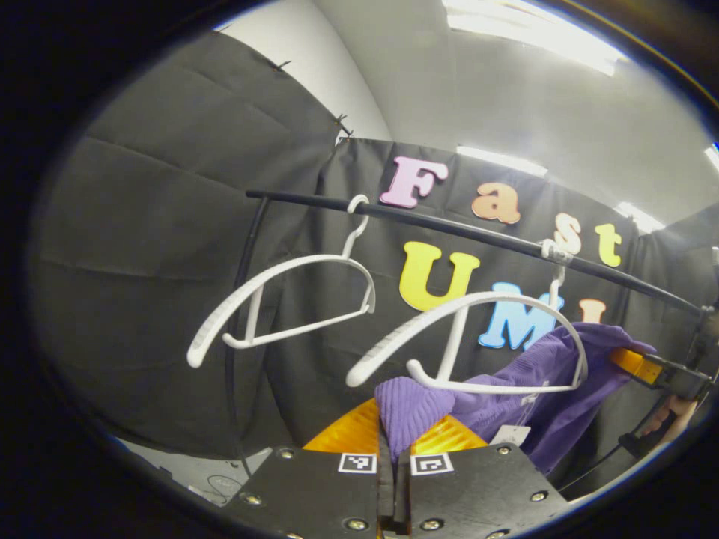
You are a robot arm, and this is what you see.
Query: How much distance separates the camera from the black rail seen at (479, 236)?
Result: roughly 25.5 centimeters
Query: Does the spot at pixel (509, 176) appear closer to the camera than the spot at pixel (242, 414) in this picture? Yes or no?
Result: no
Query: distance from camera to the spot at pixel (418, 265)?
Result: roughly 103.1 centimeters
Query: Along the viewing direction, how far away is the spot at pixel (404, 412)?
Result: roughly 10.1 centimeters
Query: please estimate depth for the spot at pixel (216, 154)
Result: roughly 68.8 centimeters
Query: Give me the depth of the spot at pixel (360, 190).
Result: roughly 118.0 centimeters
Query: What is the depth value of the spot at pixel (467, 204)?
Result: roughly 105.3 centimeters
